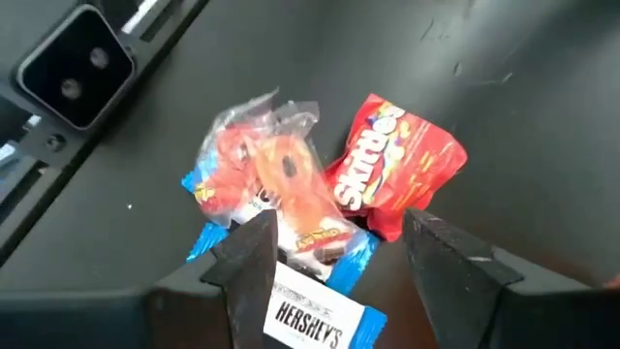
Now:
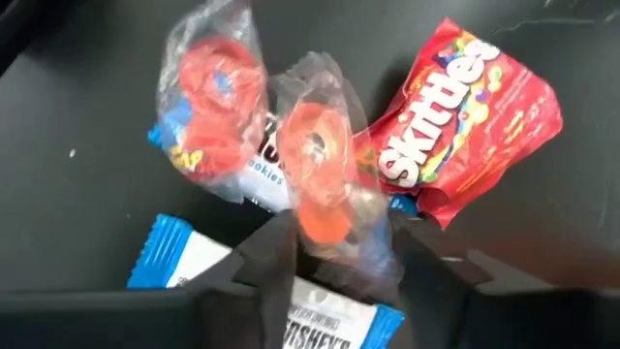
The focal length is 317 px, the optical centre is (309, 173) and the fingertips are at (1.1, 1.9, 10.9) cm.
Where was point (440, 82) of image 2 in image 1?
[369, 135]
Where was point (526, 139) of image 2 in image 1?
[439, 169]
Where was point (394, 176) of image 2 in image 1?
[345, 203]
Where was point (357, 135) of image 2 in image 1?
[318, 175]
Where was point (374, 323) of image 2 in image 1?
[363, 320]
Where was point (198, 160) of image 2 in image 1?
[210, 195]
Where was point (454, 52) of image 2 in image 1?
[378, 115]
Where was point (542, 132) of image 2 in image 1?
[450, 164]
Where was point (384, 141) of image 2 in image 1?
[336, 178]
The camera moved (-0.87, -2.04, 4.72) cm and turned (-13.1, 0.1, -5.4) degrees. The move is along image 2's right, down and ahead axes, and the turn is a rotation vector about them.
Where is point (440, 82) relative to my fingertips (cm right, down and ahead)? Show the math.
Same point in image 1: (369, 135)
Lens distortion: small
Corrected for the turn = (369, 135) rotated by (13.1, -0.1, 5.4) degrees = (379, 64)
Shift in x = 379 - 440 = -61 px
Pixels from centre = 379 - 309 = 70 px
Depth = (focal length · move right - pixels from centre · move ahead) / shift = (317 · (-0.87) - 70 · 4.72) / (-61) = (-275.79 - 330.4) / (-61) = -606.19 / (-61) = 9.9 cm
Right of the camera = (x - centre x) · depth / focal length = (440 - 309) · 9.9 / 317 = 4.1 cm
Down from the camera = (y - centre y) · depth / focal length = (82 - 173) · 9.9 / 317 = -2.8 cm
From the fingertips = (right, down, depth) - fingertips = (4.1, -2.8, 9.9) - (1.1, 1.9, 10.9) = (3.0, -4.7, -1.0) cm
Is that point where the fingertips would close? no
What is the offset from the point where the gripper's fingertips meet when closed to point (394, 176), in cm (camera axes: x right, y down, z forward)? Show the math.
Same point in image 1: (345, 203)
Lens distortion: small
Corrected for the turn = (345, 203) rotated by (13.1, -0.1, 5.4) degrees = (345, 134)
Shift in x = 345 - 394 = -49 px
Pixels from centre = 345 - 309 = 36 px
Depth = (focal length · move right - pixels from centre · move ahead) / shift = (317 · (-0.87) - 36 · 4.72) / (-49) = (-275.79 - 169.92) / (-49) = -445.71 / (-49) = 9.1 cm
Right of the camera = (x - centre x) · depth / focal length = (394 - 309) · 9.1 / 317 = 2.4 cm
Down from the camera = (y - centre y) · depth / focal length = (176 - 173) · 9.1 / 317 = 0.1 cm
From the fingertips = (right, down, depth) - fingertips = (2.4, 0.1, 9.1) - (1.1, 1.9, 10.9) = (1.3, -1.8, -1.8) cm
Is that point where the fingertips would close? no
